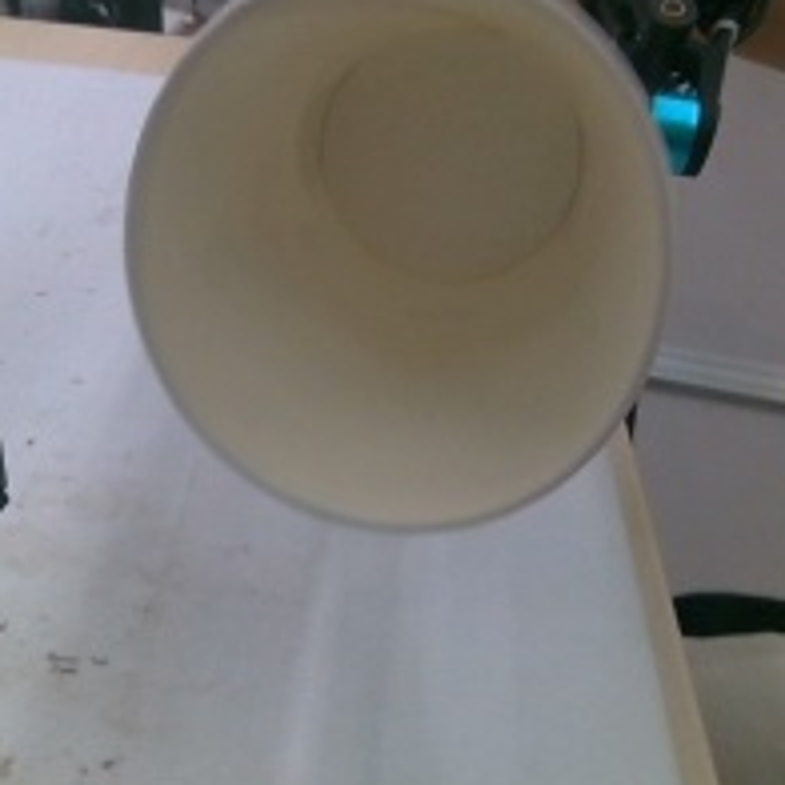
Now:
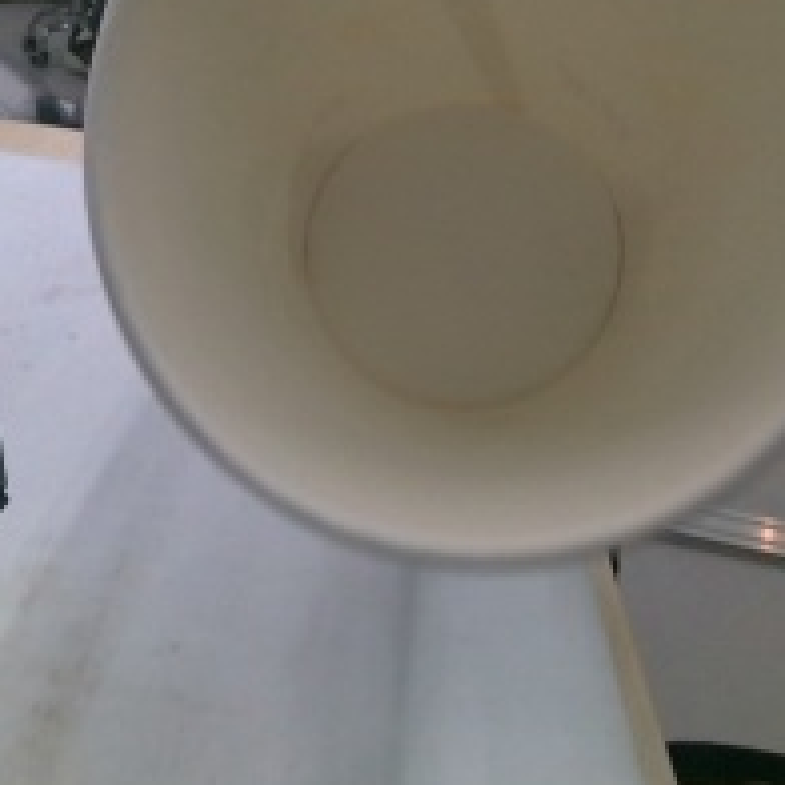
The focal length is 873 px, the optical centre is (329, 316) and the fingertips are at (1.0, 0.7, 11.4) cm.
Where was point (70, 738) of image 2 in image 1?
[164, 628]
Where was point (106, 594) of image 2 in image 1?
[183, 504]
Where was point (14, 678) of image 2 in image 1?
[113, 580]
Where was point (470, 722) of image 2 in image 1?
[503, 604]
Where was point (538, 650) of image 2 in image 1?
[563, 538]
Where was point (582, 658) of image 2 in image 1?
[602, 545]
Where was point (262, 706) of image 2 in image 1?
[323, 597]
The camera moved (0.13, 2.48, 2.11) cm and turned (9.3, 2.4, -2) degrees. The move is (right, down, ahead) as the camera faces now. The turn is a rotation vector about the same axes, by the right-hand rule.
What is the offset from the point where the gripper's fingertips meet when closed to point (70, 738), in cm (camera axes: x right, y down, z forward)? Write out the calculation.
Match in image 1: (164, 628)
Lens distortion: small
Without the rotation = (164, 628) rotated by (-9.3, -2.4, 2) degrees = (97, 796)
Shift in y = 796 - 738 = 58 px
Pixels from centre = 796 - 316 = 480 px
Depth = (focal length * move down - pixels from centre * move ahead) / shift = (873 * 2.48 - 480 * 2.11) / 58 = (2165.04 - 1012.8) / 58 = 1152.24 / 58 = 19.9 cm
Right of the camera = (x - centre x) * depth / focal length = (70 - 329) * 19.9 / 873 = -5.9 cm
Down from the camera = (y - centre y) * depth / focal length = (738 - 316) * 19.9 / 873 = 9.6 cm
Offset = (right, down, depth) - fingertips = (-5.9, 9.6, 19.9) - (1.0, 0.7, 11.4) = (-6.9, 8.9, 8.5) cm
Between the fingers? no
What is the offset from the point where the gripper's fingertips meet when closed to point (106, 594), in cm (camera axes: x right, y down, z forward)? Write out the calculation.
Match in image 1: (183, 504)
Lens distortion: small
Without the rotation = (183, 504) rotated by (-9.3, -2.4, 2) degrees = (127, 655)
Shift in y = 655 - 594 = 61 px
Pixels from centre = 655 - 316 = 339 px
Depth = (focal length * move down - pixels from centre * move ahead) / shift = (873 * 2.48 - 339 * 2.11) / 61 = (2165.04 - 715.29) / 61 = 1449.75 / 61 = 23.8 cm
Right of the camera = (x - centre x) * depth / focal length = (106 - 329) * 23.8 / 873 = -6.1 cm
Down from the camera = (y - centre y) * depth / focal length = (594 - 316) * 23.8 / 873 = 7.6 cm
Offset = (right, down, depth) - fingertips = (-6.1, 7.6, 23.8) - (1.0, 0.7, 11.4) = (-7.1, 6.9, 12.4) cm
Between the fingers? no
